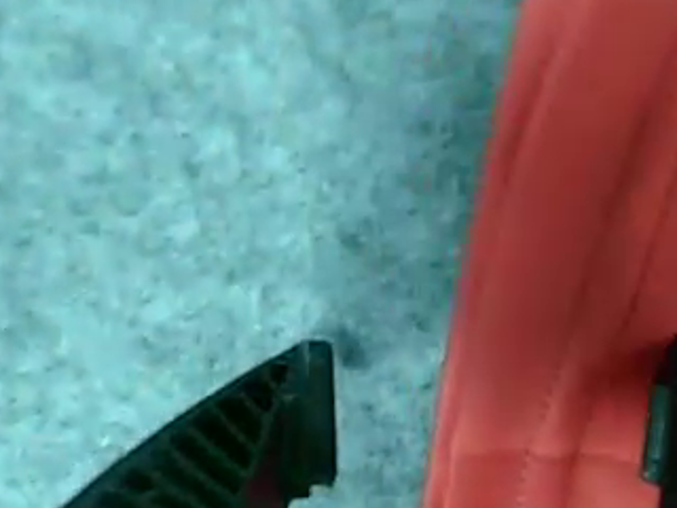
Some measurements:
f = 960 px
**Question:** I'd like the distance from the camera to the spot at (x=92, y=405). Use centimeters.
**Answer:** 13.8 cm

**Question:** Which lies at a shorter distance from the camera: the spot at (x=369, y=168) or the spot at (x=417, y=407)?
**Answer:** the spot at (x=369, y=168)

**Question:** Find the depth of the spot at (x=415, y=303). Use centimeters.
**Answer:** 12.4 cm

**Question:** how far apart the spot at (x=149, y=229) and the spot at (x=417, y=407)
Use centimeters.
**Answer:** 4.5 cm

**Question:** What's the camera's distance to the spot at (x=149, y=229) (centimeters)?
**Answer:** 11.9 cm

**Question:** From the camera, how far is the spot at (x=85, y=51) (centimeters)?
**Answer:** 10.5 cm

**Question:** If I'm looking through this camera, how far away is the spot at (x=240, y=301) (centimeters)?
**Answer:** 12.5 cm

